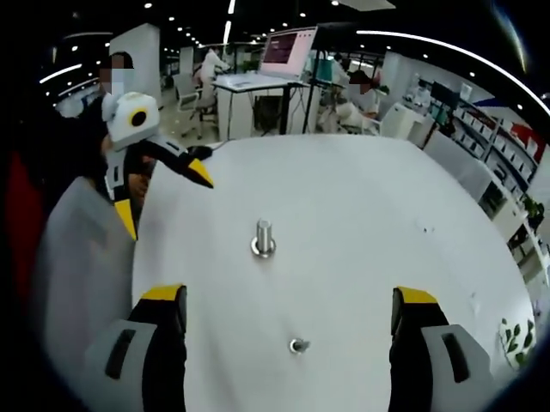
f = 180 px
camera proximity pixel column 189, row 150 vs the small upright bolt at pixel column 298, row 346 = The small upright bolt at pixel column 298, row 346.
pixel column 271, row 71 minus pixel column 272, row 173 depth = 21.5 cm.
depth reading for pixel column 417, row 193 = 43.9 cm.
pixel column 132, row 269 depth estimate = 21.7 cm.
depth of pixel column 247, row 89 = 49.2 cm.
measured distance the small upright bolt at pixel column 298, row 346 to pixel column 132, row 269 = 28.2 cm.
camera range to pixel column 196, row 193 = 35.5 cm.
